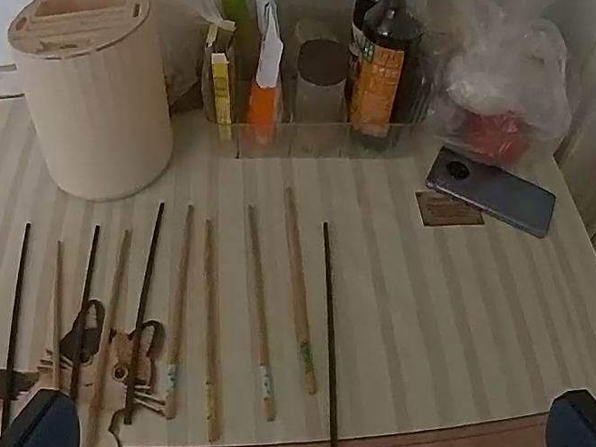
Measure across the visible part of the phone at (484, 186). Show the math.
Real span: about 13.9 cm
Opposite edges: (433, 163), (551, 217)
Span in pixels = sqrt((551 - 433)^2 + (217 - 163)^2) = 130 px
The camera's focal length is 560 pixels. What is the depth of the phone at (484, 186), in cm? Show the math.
Distance from the camera = focal length * real span / span in pixels = 560 * 13.9 / 130 = 59.9 cm
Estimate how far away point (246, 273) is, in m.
0.509
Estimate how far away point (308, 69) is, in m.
0.518
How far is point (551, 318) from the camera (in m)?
0.508
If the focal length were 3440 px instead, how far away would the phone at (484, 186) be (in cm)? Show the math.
Distance from the camera = focal length * real span / span in pixels = 3440 * 13.9 / 130 = 367.8 cm
